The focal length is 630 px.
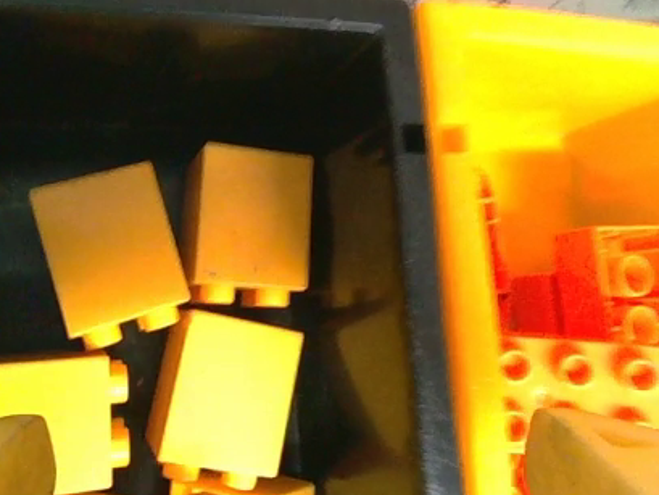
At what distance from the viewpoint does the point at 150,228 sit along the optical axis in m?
0.161

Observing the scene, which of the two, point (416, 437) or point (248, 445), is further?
point (248, 445)

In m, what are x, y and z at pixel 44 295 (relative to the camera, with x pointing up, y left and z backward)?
(-0.014, 0.084, -0.178)

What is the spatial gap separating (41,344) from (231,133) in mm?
87

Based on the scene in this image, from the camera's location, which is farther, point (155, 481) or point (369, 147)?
point (155, 481)

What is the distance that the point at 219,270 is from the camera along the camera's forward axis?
0.545ft

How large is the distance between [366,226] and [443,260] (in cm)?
2.1

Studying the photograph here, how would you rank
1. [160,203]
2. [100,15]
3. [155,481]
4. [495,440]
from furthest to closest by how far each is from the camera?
[155,481] → [160,203] → [495,440] → [100,15]

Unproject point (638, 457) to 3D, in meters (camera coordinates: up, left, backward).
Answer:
(-0.025, -0.036, -0.078)

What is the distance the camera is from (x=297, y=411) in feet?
0.656

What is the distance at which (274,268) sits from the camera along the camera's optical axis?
17.2 centimetres

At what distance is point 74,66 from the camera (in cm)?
14.2

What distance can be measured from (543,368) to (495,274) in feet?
0.121

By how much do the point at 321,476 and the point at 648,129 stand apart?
0.158 m

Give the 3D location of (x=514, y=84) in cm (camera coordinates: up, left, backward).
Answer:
(4.7, -5.3, -18.3)

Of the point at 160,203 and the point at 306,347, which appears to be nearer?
the point at 160,203

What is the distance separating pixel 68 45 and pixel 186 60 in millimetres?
27

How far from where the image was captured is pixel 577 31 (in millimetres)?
164

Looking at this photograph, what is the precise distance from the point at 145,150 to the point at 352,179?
0.073 metres

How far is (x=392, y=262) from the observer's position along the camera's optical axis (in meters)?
0.143

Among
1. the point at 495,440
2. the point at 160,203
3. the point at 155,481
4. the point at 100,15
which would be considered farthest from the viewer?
the point at 155,481

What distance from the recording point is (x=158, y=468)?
18.6cm

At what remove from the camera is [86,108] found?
0.172 metres
